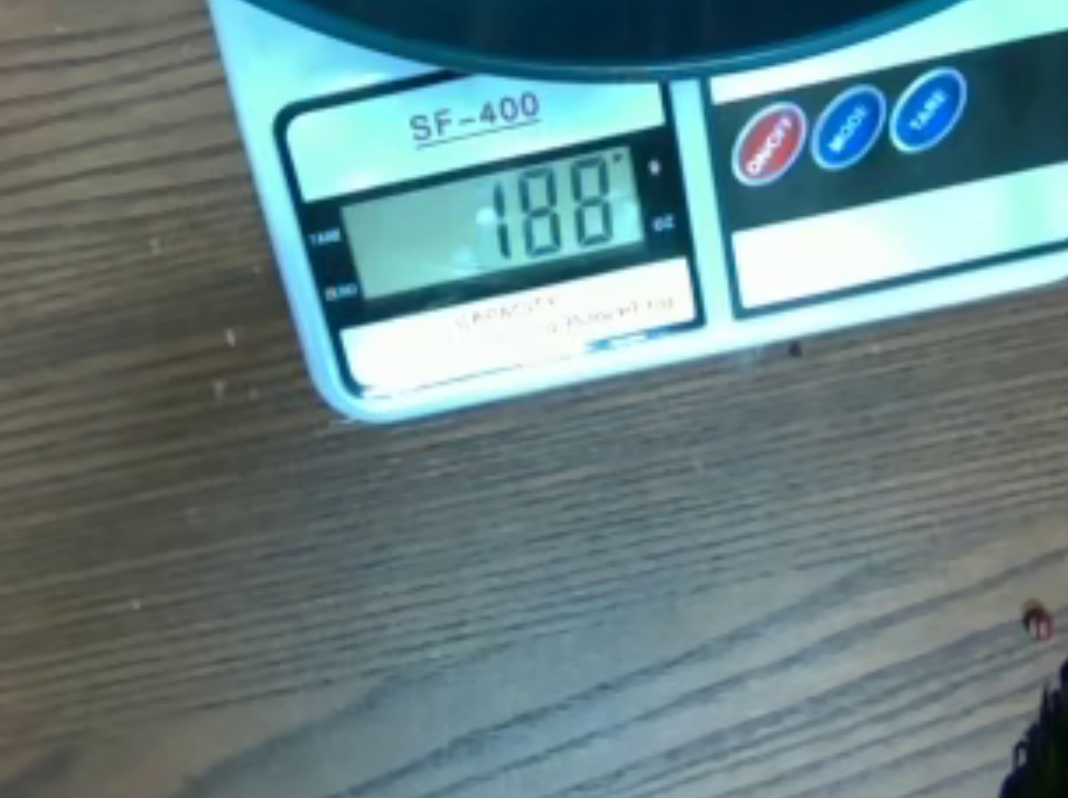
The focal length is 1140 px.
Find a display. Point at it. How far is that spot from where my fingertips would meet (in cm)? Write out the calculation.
Where the fingertips would meet: pixel (498, 737), depth ≈ 9.5 cm
Display: pixel (548, 211), depth ≈ 20.5 cm
Forward = object depth - fingertip depth = 20.5 - 9.5 = 11.0 cm
Right of the fingertips ≈ 0.8 cm
Down from the fingertips ≈ -5.6 cm
Distance = sqrt(forward^2 + right^2 + down^2) = sqrt(11.0^2 + 0.8^2 + (-5.6)^2) = 12.4 cm
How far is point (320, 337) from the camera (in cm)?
21.0
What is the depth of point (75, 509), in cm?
23.3
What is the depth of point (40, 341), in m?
0.225
